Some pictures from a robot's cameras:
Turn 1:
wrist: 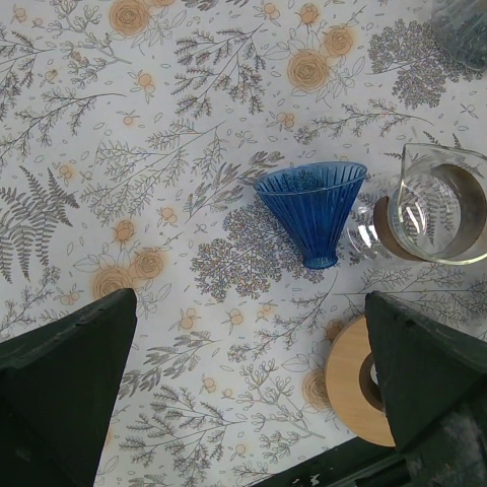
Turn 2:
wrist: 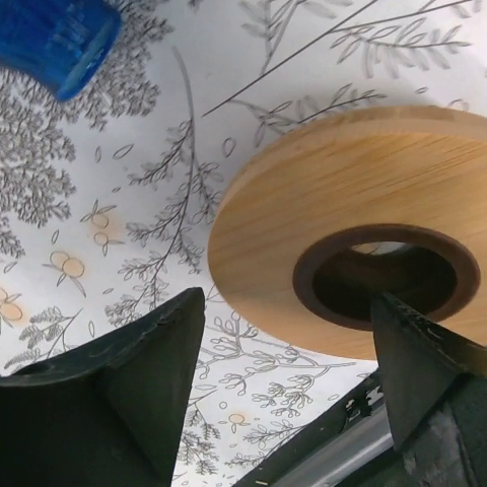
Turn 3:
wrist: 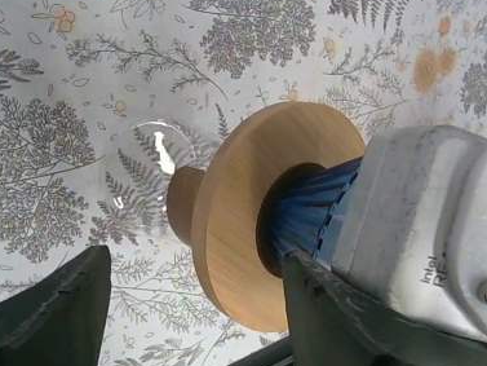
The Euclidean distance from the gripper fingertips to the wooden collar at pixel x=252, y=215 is 9.3cm.
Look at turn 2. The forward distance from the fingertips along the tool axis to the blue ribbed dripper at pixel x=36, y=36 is 2.0cm.
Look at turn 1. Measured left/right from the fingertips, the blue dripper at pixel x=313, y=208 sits 4.8cm right.
